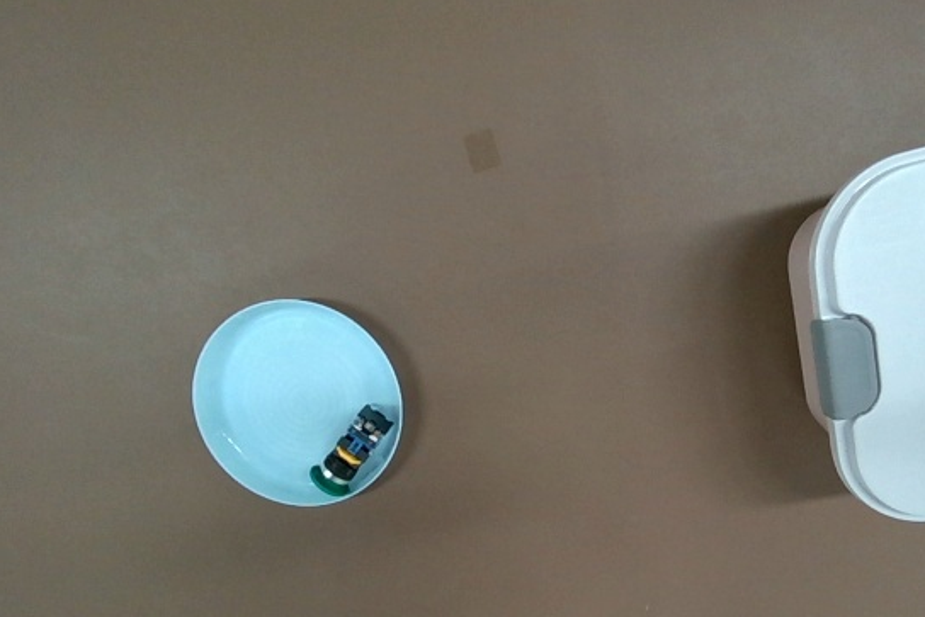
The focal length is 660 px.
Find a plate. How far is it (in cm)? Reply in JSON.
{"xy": [289, 369], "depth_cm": 58.2}
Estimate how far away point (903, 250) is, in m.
0.39
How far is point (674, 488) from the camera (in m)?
0.59
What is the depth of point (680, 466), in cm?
59.0
